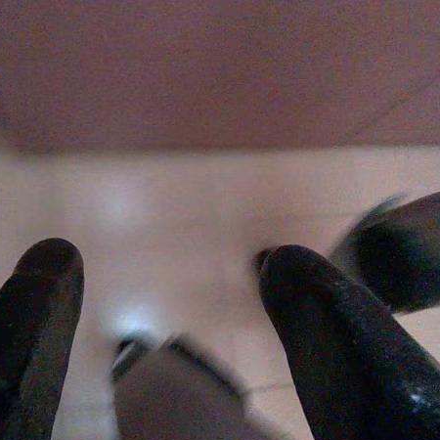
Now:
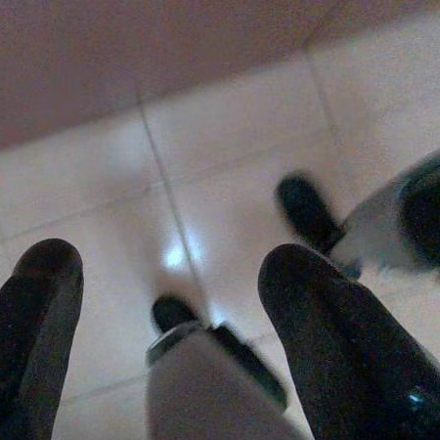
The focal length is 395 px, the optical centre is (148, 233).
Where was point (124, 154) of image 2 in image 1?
[187, 183]
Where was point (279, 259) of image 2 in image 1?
on the gripper
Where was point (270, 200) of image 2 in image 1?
hidden
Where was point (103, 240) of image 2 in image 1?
[152, 255]
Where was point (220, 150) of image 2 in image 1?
[270, 199]
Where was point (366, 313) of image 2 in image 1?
on the gripper
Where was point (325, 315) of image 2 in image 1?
on the gripper
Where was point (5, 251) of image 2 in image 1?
hidden
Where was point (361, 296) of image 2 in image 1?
on the gripper
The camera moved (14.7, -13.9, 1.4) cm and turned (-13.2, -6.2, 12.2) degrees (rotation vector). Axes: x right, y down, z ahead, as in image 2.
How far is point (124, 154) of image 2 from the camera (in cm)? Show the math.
Match in image 1: (187, 183)
Lens distortion: small
Corrected for the turn = (187, 183) rotated by (13.2, 6.2, -12.2) degrees = (212, 72)
Shift in x = 212 − 124 = 88 px
Pixels from centre = 212 − 148 = 64 px
Depth = (focal length × move right − pixels from centre × move ahead) / shift = (395 × 14.7 − 64 × 1.4) / 88 = (5806.5 − 89.6) / 88 = 5716.9 / 88 = 65.0 cm
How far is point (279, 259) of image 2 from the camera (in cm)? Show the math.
Match in image 1: it moves with the camera, so can't triangulate
Estimated depth ≈ 9.8 cm
